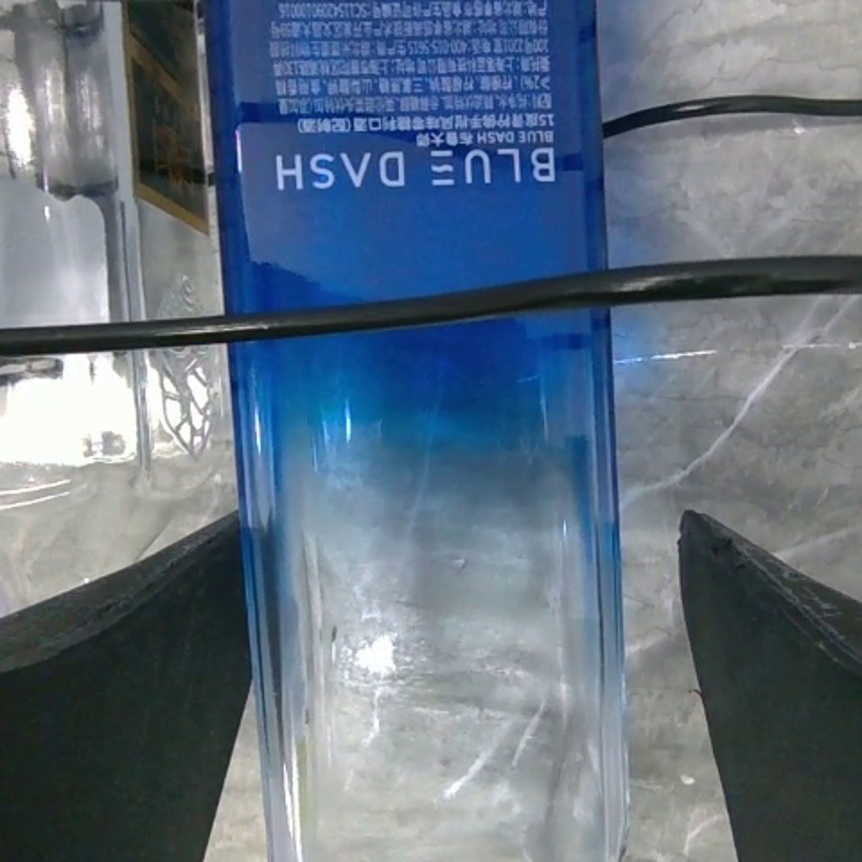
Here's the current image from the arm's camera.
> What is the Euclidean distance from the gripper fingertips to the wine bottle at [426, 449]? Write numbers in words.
three centimetres
